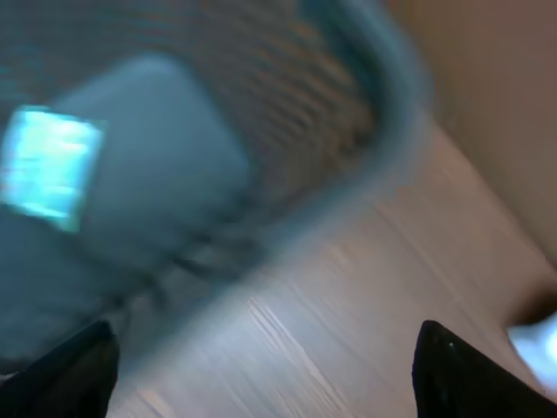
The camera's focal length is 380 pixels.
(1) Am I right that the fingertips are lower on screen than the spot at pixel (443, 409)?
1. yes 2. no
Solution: 2.
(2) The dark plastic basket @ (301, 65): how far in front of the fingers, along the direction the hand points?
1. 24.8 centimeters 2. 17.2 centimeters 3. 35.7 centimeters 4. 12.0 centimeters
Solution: 1.
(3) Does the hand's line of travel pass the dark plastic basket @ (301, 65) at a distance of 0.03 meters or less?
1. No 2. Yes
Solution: 1.
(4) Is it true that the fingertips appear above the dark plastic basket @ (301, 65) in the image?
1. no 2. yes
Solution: 1.
